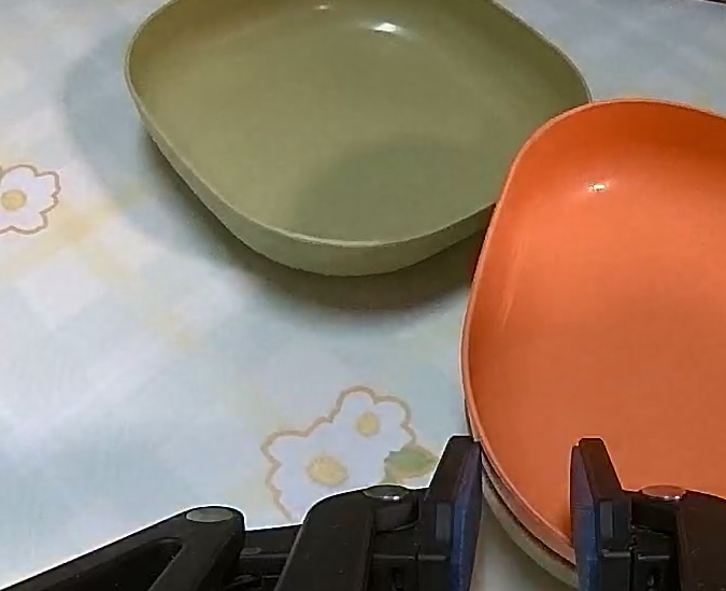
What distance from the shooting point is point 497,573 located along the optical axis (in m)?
0.171

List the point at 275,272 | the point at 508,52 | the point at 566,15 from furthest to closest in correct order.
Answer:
the point at 566,15 > the point at 508,52 > the point at 275,272

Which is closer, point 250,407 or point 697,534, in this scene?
point 697,534

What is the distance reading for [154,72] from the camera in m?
0.260

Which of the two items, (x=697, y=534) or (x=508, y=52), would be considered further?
(x=508, y=52)

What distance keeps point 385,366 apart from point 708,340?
0.083 m

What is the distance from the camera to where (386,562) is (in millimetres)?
97

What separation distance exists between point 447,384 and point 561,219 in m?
0.052

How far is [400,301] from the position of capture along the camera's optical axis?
0.728 ft

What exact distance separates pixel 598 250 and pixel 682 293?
2.5 centimetres

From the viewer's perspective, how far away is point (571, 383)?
186mm

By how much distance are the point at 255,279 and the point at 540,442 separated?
3.60 inches

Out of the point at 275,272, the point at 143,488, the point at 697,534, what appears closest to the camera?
the point at 697,534

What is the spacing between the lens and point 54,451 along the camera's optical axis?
18.3cm

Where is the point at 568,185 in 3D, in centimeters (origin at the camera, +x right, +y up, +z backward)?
(5.4, 2.9, -21.0)

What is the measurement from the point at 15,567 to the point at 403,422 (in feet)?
0.327

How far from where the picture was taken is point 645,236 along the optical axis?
0.687ft

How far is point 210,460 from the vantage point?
0.610 ft

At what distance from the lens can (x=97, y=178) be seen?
0.247 meters

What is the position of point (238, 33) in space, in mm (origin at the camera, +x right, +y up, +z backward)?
(-48, 93, -284)

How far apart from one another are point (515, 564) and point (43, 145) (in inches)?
7.70

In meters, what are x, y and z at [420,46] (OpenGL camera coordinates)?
(0.020, 0.093, -0.298)

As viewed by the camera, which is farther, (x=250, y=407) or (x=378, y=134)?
(x=378, y=134)
